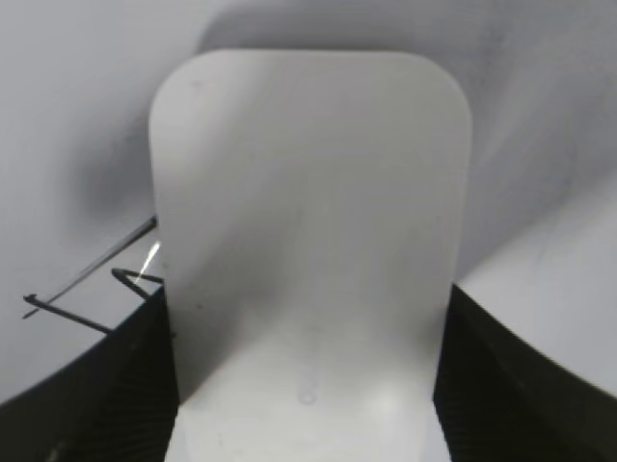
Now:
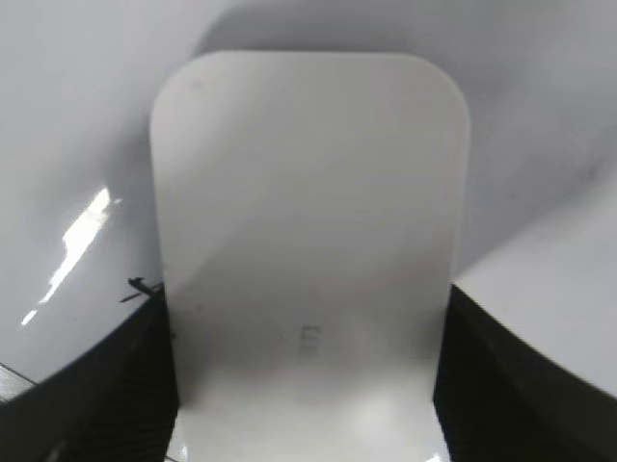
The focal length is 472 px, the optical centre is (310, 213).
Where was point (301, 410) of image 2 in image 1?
hidden
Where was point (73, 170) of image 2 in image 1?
out of view
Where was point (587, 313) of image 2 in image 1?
[505, 298]
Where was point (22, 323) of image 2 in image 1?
out of view
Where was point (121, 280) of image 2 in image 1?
[17, 297]
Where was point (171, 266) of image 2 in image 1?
moved
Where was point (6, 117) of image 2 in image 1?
out of view
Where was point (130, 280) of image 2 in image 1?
[25, 296]
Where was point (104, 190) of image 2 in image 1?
out of view
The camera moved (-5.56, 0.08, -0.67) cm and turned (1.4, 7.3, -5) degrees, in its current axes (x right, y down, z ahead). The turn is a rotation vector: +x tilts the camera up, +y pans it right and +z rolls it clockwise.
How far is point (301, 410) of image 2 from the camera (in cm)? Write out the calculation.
Match in image 1: hidden, so can't triangulate
Depth by eye: about 11.1 cm
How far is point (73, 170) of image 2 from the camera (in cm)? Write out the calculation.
Match in image 1: out of view, so can't triangulate
Depth by eye: about 12.9 cm
